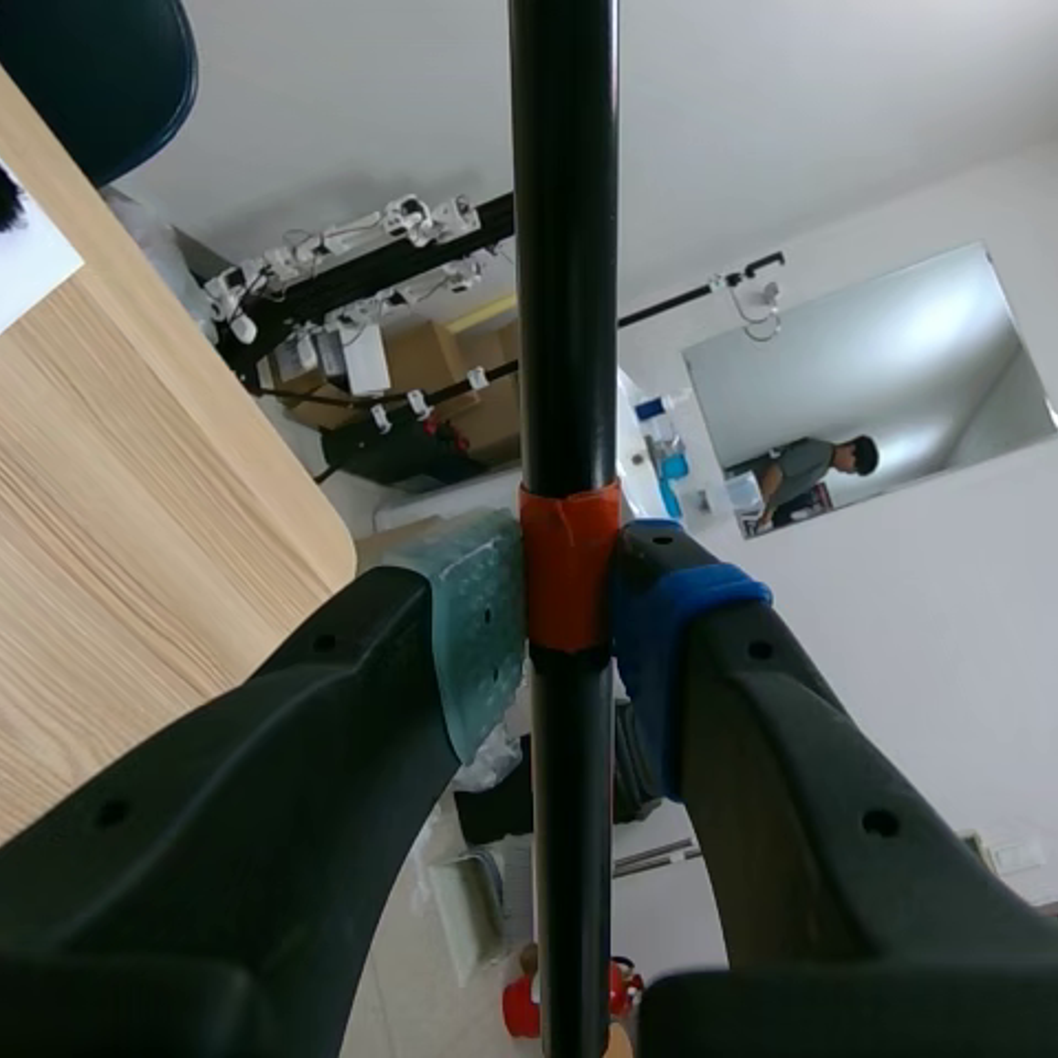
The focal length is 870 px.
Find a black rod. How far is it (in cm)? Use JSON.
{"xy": [565, 329], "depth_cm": 10.6}
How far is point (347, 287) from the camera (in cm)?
192.6
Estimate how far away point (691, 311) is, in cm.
269.7
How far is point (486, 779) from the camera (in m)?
2.429
